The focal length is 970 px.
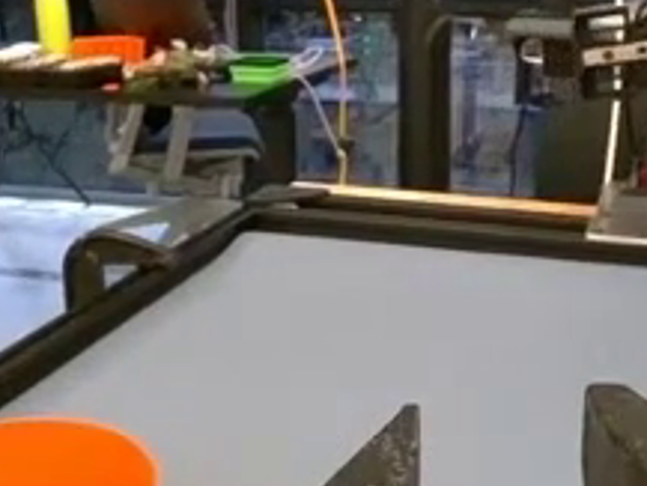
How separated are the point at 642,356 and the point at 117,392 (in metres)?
0.307

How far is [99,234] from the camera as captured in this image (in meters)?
0.718

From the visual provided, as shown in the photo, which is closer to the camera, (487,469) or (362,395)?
(487,469)

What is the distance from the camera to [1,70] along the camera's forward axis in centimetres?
236.0

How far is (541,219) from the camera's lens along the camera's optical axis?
0.809 m

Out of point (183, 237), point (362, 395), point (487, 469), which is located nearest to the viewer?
point (487, 469)

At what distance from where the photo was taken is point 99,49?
255.5 cm

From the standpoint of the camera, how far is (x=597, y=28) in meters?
0.588

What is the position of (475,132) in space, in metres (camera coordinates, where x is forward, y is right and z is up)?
(3.060, 0.487, 0.350)

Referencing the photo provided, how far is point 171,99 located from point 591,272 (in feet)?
5.492

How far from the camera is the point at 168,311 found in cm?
66.0

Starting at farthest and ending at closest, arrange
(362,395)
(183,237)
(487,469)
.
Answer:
(183,237)
(362,395)
(487,469)

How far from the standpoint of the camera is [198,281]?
28.02 inches

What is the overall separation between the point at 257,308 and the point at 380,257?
5.21 inches

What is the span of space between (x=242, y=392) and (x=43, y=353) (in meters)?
0.124

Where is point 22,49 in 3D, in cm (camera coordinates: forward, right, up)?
(267.6, -80.7, 52.1)

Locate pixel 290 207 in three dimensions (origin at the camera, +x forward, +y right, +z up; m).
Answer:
(0.861, -0.028, 0.031)

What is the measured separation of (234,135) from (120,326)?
2.803m

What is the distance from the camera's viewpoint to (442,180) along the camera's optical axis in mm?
2599

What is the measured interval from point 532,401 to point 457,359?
6.6cm

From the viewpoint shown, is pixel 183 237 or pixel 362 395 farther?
pixel 183 237

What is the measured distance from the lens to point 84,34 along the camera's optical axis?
273.6 centimetres
